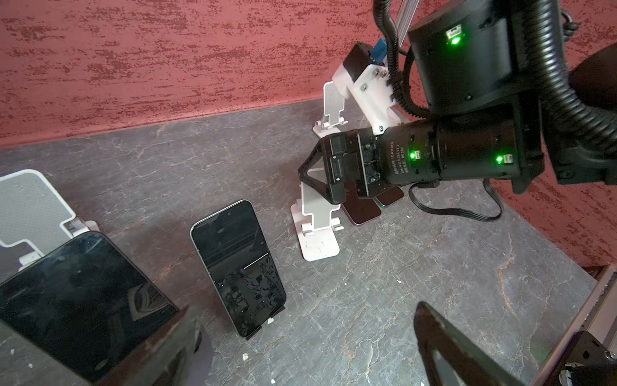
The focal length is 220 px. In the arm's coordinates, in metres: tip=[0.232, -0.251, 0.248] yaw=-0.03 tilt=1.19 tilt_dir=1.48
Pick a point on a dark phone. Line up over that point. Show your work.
Dark phone: at (82, 303)
Going straight down, the gripper lands at: (276, 365)
Error right in the picture ≈ -0.163 m
Error up in the picture ≈ 0.026 m
Picture right, in the arm's axes = (cos(yaw), sin(yaw)) = (cos(-0.03), sin(-0.03)) = (1.000, -0.030)
Picture up, in the arm's axes = (-sin(yaw), cos(yaw)) = (0.030, 1.000)
Move = error right × picture right + error up × picture up = -0.163 × (1.000, -0.030) + 0.026 × (0.030, 1.000) = (-0.162, 0.031) m
Target = tip + move = (0.232, -0.251) + (-0.162, 0.031) = (0.070, -0.220) m
Length of the move = √((-0.162)² + 0.031²) = 0.165 m
Lined up before the move (within 0.02 m)? 0.165 ≥ 0.02, so no
